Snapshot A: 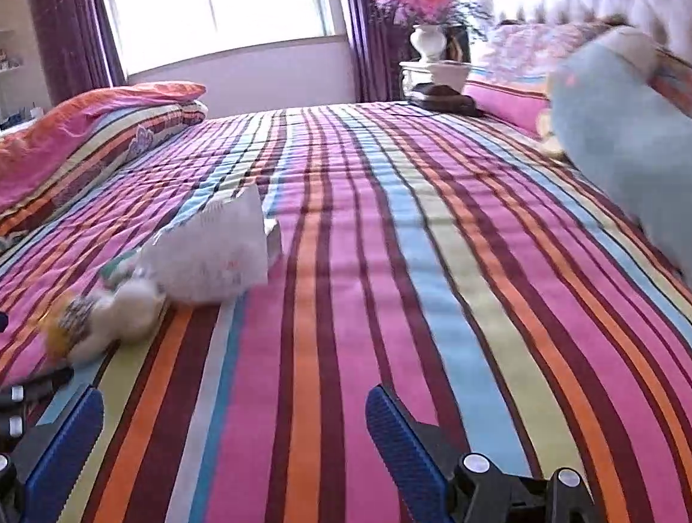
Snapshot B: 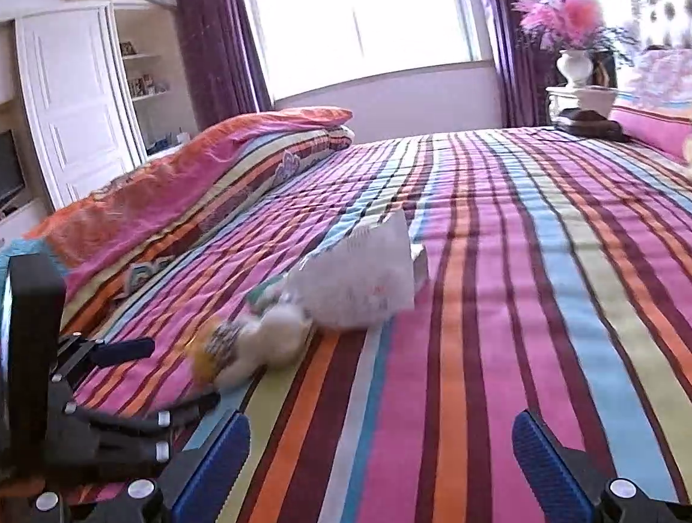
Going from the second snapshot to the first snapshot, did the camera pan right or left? Right.
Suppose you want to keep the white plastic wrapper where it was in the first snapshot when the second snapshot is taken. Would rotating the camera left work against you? Yes.
